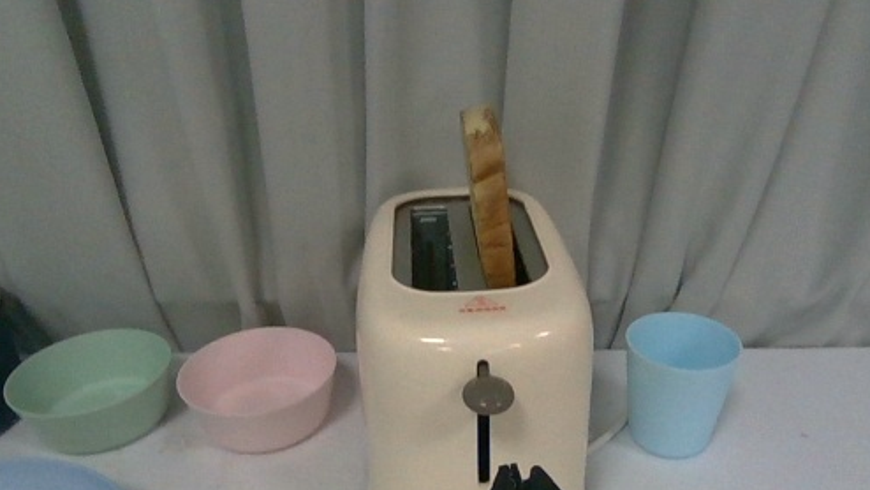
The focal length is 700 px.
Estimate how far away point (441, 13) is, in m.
0.454
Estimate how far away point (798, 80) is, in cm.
46.8
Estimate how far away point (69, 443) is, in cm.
50.3
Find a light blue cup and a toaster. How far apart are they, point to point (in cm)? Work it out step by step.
Light blue cup: at (671, 415), depth ≈ 46.8 cm
Toaster: at (476, 374), depth ≈ 34.0 cm
Gap across the image ≈ 14.3 cm
Depth gap = 46.8 − 34.0 = 12.8 cm
Straight-line distance = √(gap across the image² + depth gap²) = √(14.3² + 12.8²) = 19.2 cm
